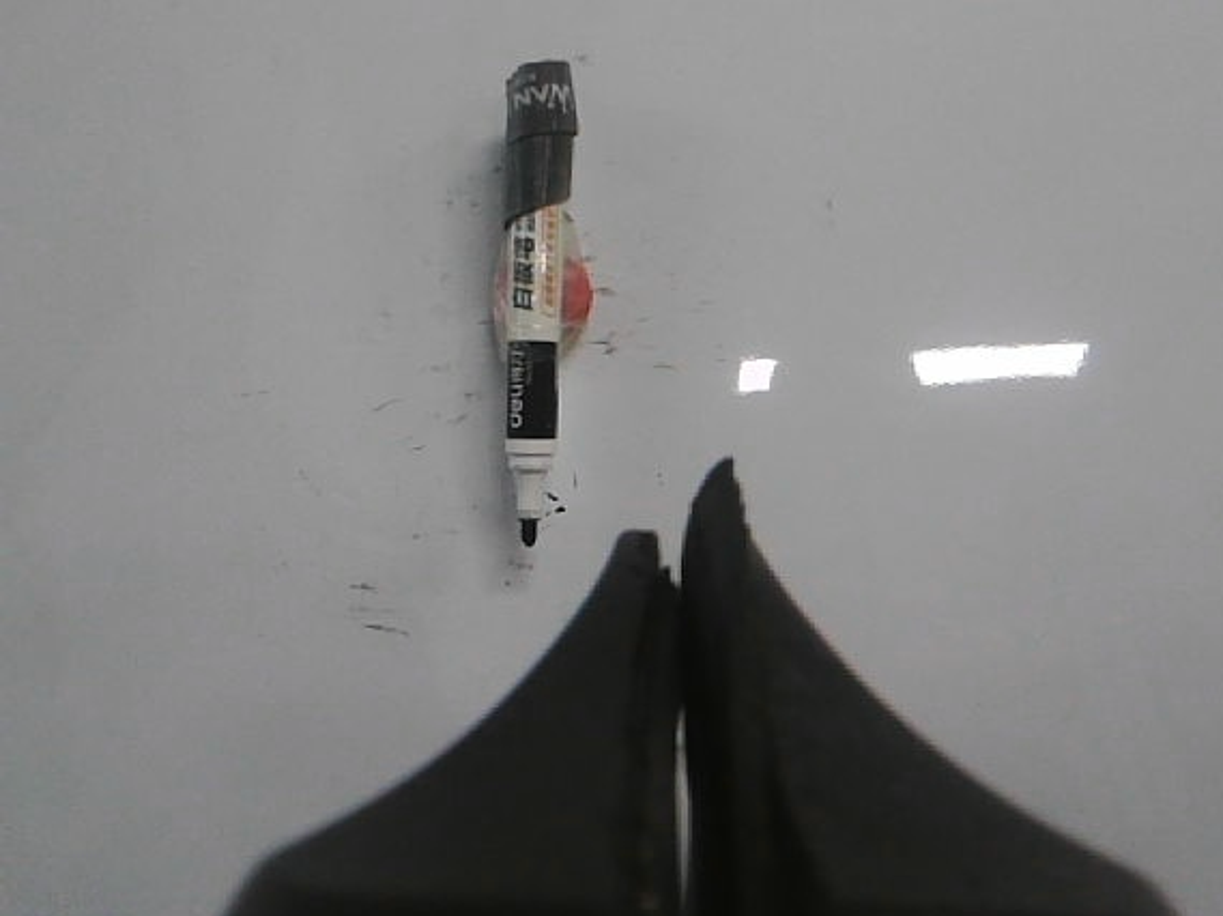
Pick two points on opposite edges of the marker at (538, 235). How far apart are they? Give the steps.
Real span ~ 13.8 cm
Opposite edges: (528, 545), (544, 61)
Span in pixels = sqrt((544 - 528)**2 + (545 - 61)**2) = 484 px
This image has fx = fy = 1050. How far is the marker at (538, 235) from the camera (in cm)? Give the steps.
Distance from the camera = focal length * real span / span in pixels = 1050 * 13.8 / 484 = 29.9 cm
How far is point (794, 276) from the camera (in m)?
0.33
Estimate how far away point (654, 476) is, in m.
0.32
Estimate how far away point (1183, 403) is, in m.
0.32
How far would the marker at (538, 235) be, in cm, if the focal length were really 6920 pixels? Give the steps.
Distance from the camera = focal length * real span / span in pixels = 6920 * 13.8 / 484 = 197.3 cm
